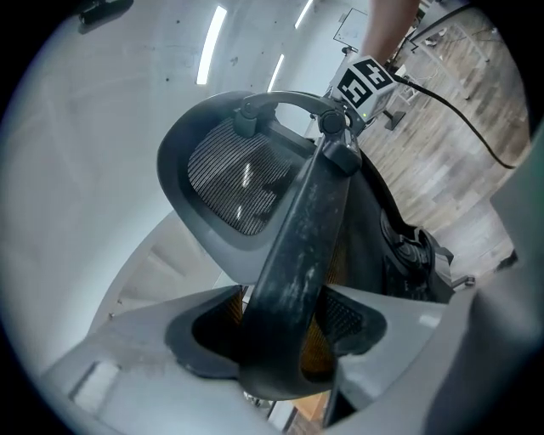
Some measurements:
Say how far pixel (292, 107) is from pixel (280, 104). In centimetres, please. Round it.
That's roughly 43 centimetres.
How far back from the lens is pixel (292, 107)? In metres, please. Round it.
Looks like 3.53 metres.
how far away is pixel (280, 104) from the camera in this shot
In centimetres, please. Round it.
Roughly 357 centimetres.
